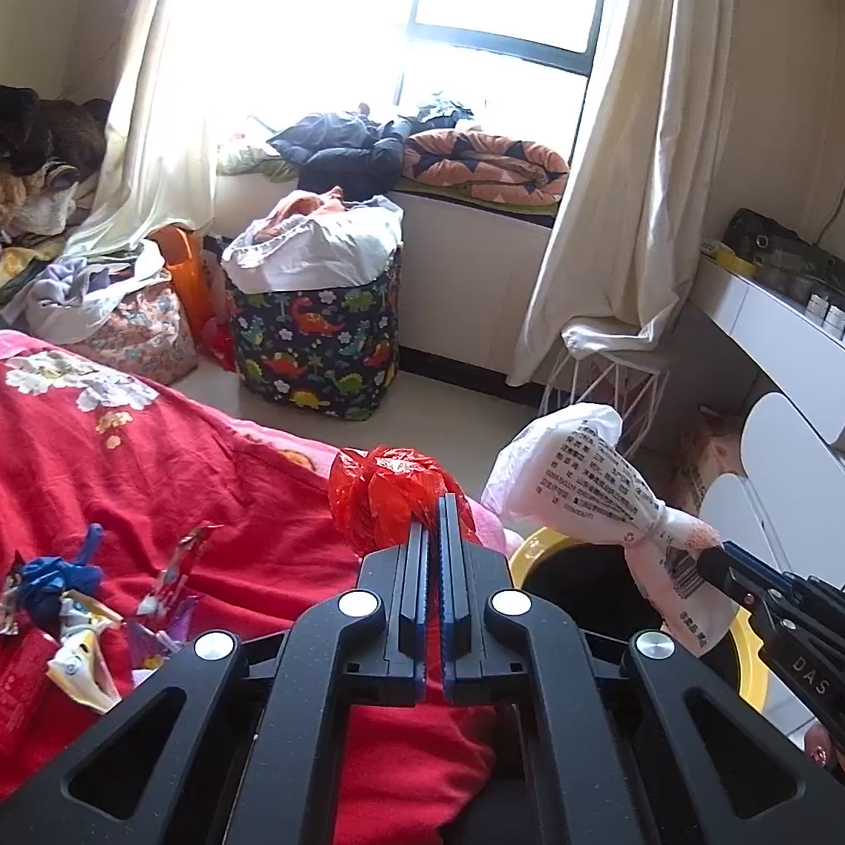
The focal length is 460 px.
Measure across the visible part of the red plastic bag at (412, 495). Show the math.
Actual size ≈ 3.9 cm
Edge pixels: (329, 504), (462, 490)
Size in pixels = √((462 - 329)² + (504 - 490)²) = 134 px
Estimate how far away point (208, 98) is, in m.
1.23
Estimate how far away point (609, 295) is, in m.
1.28
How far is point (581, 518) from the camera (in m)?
0.21
